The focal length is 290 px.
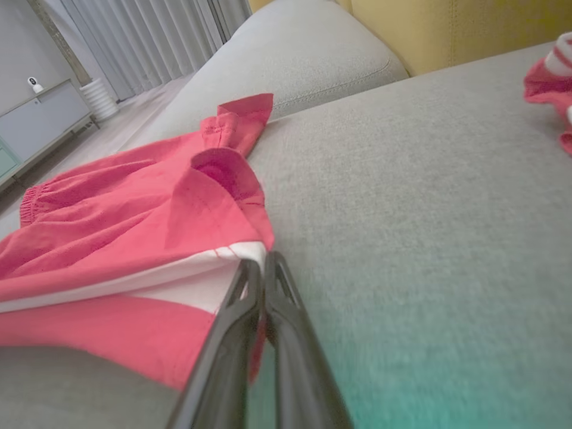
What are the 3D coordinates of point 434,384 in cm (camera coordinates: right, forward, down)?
(5.2, 10.3, 6.0)

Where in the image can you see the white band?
(164, 280)

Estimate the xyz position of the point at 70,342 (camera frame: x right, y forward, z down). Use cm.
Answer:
(-10.9, 13.3, 6.5)

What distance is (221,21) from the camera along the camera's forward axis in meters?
3.27

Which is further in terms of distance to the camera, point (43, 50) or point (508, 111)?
point (43, 50)

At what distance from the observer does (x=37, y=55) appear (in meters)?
2.64

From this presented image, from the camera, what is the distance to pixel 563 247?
12.6cm

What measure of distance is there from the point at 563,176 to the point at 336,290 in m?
0.12

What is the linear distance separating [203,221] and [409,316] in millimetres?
99

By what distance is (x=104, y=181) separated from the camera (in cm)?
27.4

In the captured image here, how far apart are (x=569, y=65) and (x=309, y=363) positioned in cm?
21.2

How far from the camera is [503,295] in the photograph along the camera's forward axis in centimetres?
11.8

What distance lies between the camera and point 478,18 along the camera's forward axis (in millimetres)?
405

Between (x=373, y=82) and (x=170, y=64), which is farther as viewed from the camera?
(x=170, y=64)

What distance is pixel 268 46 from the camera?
81.0 centimetres

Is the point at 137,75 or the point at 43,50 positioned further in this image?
the point at 137,75

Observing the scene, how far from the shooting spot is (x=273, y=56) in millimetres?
676

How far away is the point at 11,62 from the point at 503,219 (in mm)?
3595
